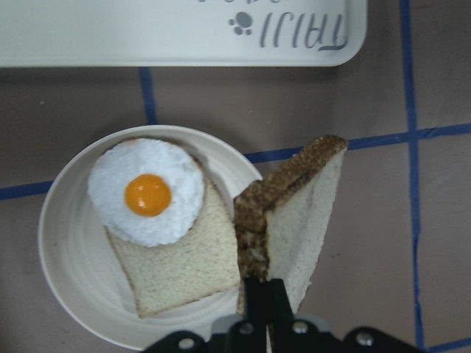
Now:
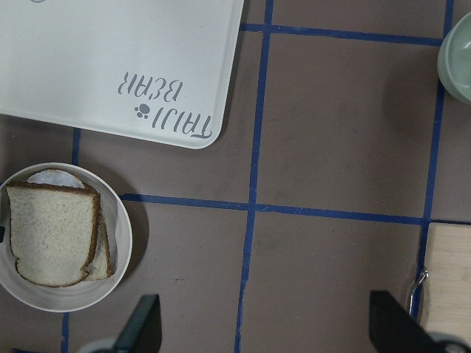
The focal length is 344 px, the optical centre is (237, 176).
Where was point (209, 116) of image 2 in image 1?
[340, 14]
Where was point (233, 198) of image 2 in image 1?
[387, 128]
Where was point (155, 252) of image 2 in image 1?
hidden
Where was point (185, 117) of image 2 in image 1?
[306, 23]
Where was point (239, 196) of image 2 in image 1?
[394, 124]
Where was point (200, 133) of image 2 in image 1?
[330, 43]
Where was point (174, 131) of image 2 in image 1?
[294, 46]
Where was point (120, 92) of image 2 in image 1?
[201, 0]
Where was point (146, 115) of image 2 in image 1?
[248, 30]
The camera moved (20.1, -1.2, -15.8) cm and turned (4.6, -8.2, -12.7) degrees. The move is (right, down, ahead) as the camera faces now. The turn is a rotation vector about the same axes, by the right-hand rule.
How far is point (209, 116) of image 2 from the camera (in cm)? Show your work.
Same point in image 1: (340, 14)
Lens distortion: small
Corrected for the turn = (340, 14) rotated by (-4.6, 8.2, 12.7) degrees = (424, 70)
Parallax in x = 424 - 209 = 215 px
Pixels from centre = 424 - 237 = 187 px
Depth = (focal length * move right - pixels from centre * move ahead) / parallax = (344 * 20.1 - 187 * (-15.8)) / 215 = (6914.4 - (-2954.6)) / 215 = 9869 / 215 = 45.9 cm
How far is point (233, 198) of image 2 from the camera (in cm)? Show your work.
Same point in image 1: (387, 128)
Lens distortion: small
Corrected for the turn = (387, 128) rotated by (-4.6, 8.2, 12.7) degrees = (453, 195)
Parallax in x = 453 - 233 = 220 px
Pixels from centre = 453 - 237 = 216 px
Depth = (focal length * move right - pixels from centre * move ahead) / parallax = (344 * 20.1 - 216 * (-15.8)) / 220 = (6914.4 - (-3412.8)) / 220 = 10327.2 / 220 = 46.9 cm
